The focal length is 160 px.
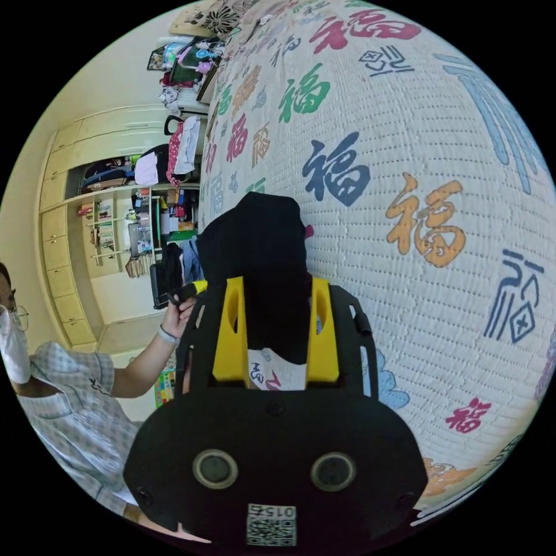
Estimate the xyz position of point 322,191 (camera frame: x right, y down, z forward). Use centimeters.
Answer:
(4.0, -8.6, 13.8)

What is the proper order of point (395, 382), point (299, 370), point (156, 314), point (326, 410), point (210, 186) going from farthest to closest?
point (156, 314)
point (210, 186)
point (299, 370)
point (395, 382)
point (326, 410)

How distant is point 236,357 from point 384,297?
0.369 feet

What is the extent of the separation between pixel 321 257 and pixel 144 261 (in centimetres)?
223.1

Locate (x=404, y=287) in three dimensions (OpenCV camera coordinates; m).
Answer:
(0.090, 0.004, 0.098)

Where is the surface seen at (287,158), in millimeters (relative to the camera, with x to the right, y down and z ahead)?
(9, -147, 164)

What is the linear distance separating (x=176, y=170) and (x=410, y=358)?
4.489ft

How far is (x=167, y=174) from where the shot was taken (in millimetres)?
968

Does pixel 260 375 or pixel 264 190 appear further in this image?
pixel 260 375

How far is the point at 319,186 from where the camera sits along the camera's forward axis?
139 millimetres

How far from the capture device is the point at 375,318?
0.396 ft

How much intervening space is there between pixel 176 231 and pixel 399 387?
2.48m

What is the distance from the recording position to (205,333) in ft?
0.24

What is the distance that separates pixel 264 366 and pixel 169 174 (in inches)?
56.00

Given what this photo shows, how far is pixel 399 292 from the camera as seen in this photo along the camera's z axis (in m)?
0.10

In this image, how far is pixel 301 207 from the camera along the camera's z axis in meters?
0.16

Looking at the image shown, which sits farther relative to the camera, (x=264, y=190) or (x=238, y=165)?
(x=238, y=165)

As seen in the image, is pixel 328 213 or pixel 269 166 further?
pixel 269 166

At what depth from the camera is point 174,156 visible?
93.7cm

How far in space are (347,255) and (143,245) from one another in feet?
8.11

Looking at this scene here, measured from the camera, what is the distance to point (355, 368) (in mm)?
62

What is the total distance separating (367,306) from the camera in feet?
0.41

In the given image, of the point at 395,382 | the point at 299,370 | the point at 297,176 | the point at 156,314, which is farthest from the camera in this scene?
the point at 156,314
